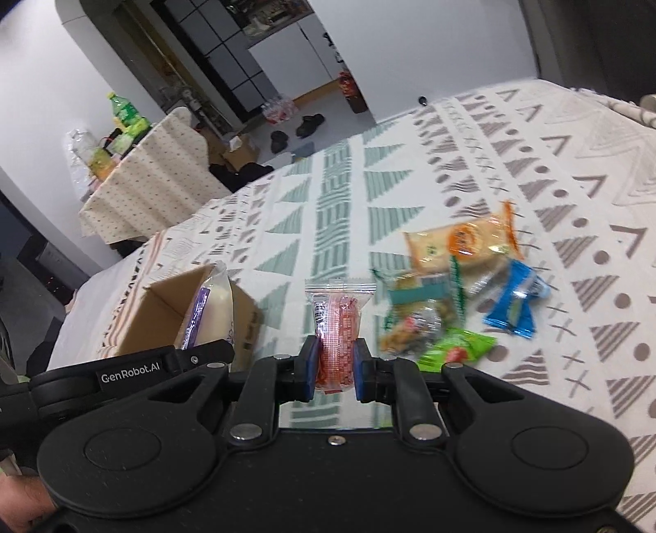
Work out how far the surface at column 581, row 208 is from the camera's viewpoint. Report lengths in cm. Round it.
Around 23 cm.
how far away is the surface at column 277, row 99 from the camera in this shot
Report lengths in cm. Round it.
Around 234 cm.
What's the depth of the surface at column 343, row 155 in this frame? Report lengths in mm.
Around 531 mm.
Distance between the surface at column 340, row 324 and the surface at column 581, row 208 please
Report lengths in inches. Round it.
Around 11 in.
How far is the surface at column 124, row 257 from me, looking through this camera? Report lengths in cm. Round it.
Around 135 cm.
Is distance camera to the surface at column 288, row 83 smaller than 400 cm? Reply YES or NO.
YES.
